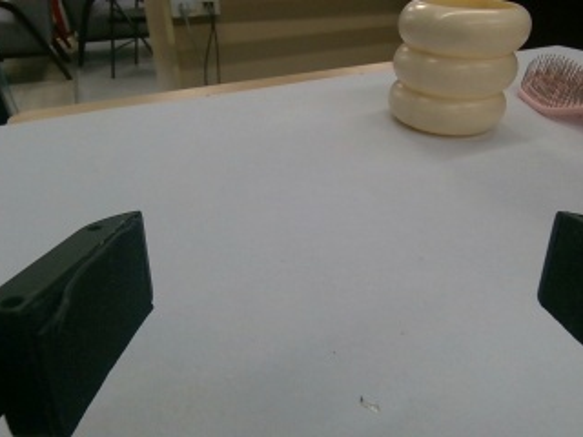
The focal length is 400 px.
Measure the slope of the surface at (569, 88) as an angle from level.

~15 degrees

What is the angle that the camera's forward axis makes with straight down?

~55 degrees

